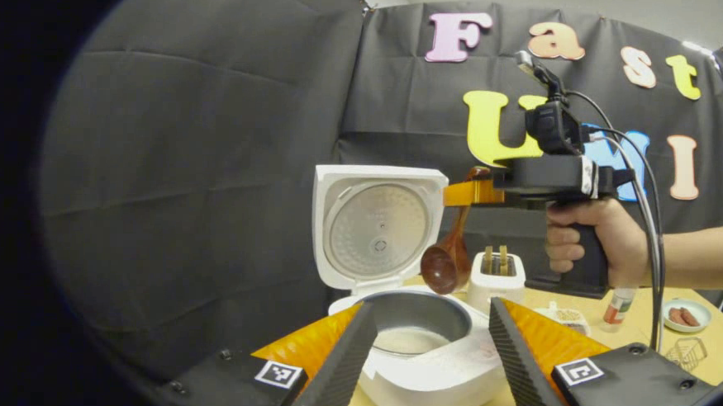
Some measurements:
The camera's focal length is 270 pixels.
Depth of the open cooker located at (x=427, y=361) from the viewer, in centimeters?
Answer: 26.2 centimeters
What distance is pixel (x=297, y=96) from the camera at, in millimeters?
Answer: 914 millimeters
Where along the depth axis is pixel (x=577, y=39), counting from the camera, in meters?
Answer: 0.620 meters
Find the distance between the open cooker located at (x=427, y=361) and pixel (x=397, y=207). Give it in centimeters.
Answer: 29.9 centimeters
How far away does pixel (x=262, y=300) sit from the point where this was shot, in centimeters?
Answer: 87.3 centimeters
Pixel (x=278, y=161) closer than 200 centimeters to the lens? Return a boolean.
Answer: true
